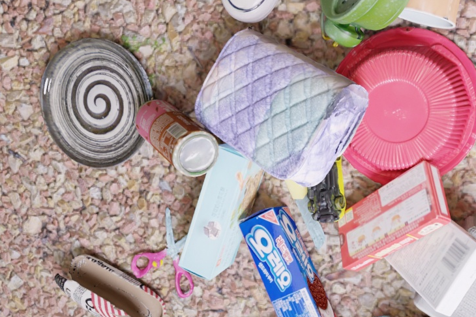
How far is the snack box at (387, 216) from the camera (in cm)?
70.2
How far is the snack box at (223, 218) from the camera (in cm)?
77.6
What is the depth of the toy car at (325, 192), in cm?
75.3
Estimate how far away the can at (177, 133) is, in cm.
74.4
